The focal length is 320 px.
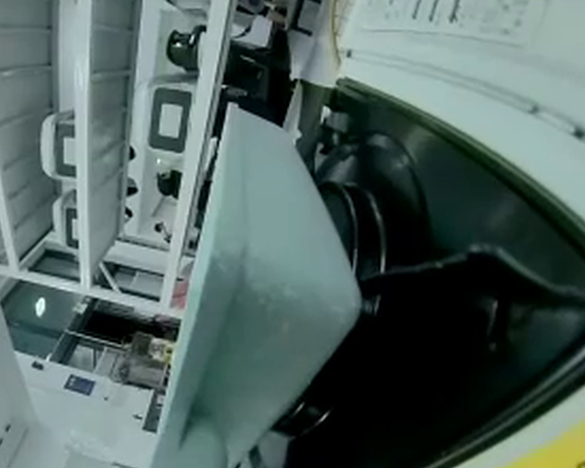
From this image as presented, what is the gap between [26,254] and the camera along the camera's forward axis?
132.1 centimetres

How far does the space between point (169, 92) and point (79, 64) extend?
1.071ft

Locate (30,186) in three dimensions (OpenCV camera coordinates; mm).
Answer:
(-1264, -345, 1328)

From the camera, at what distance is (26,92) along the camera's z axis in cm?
118.5

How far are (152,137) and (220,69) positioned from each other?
35.3 centimetres

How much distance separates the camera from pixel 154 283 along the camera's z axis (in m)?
5.816

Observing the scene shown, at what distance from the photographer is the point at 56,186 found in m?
1.621

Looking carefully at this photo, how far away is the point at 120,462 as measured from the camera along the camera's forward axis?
111.12 inches

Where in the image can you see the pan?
(262,275)

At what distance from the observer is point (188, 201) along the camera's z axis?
1.252 m

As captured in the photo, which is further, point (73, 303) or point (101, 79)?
point (73, 303)

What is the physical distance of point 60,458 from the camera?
2.545 m

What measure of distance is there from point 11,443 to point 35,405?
73.7 centimetres

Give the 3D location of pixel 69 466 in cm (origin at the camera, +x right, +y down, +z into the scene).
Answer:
(-241.6, 263.9, 240.0)

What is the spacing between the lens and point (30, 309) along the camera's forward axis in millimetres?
4313

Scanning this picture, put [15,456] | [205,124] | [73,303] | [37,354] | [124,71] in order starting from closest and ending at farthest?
[205,124] < [124,71] < [15,456] < [37,354] < [73,303]

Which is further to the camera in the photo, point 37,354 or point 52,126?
point 37,354

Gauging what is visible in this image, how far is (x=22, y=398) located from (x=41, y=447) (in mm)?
757
